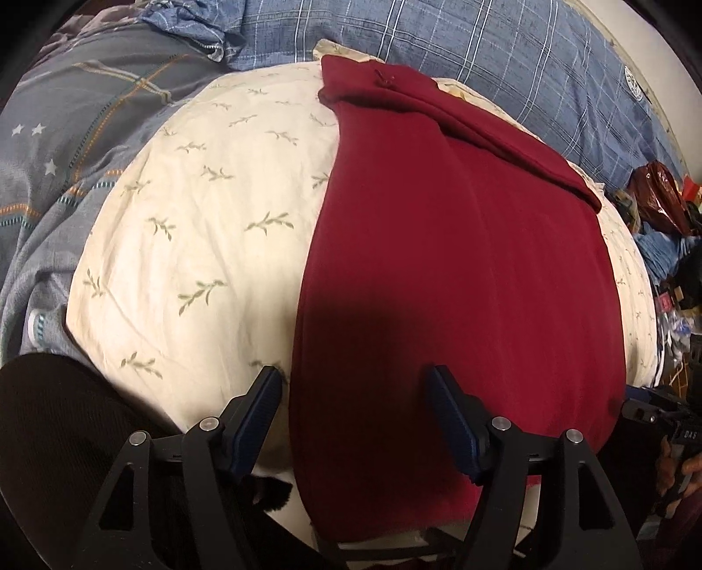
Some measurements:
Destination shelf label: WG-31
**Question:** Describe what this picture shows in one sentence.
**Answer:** A gripper with two dark jaws is held in front of a dark red piece of cloth lying on cream fabric with a leafy sprig pattern, with blue plaid and grey fabric around it.

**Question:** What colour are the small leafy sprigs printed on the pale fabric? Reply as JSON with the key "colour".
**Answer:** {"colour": "green"}

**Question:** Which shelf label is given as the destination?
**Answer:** Shelf WG-31

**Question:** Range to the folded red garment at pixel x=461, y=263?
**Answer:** 0.145 m from the camera.

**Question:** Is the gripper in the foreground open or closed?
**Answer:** The gripper is open.

